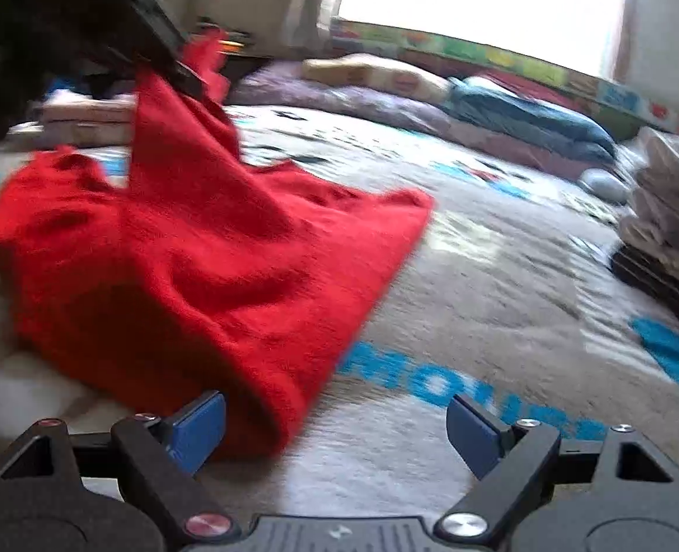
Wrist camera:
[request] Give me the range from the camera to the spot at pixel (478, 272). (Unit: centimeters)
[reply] Roughly 32.9 centimeters from the viewpoint.
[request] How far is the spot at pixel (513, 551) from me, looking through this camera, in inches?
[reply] The depth is 1.9 inches.
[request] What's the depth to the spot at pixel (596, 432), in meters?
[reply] Looks like 0.169 meters.
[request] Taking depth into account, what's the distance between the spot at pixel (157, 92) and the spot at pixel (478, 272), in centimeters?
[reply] Roughly 26.2 centimeters in a straight line.
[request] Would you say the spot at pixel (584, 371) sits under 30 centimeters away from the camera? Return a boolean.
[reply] true
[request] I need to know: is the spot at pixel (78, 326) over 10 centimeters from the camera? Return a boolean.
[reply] true
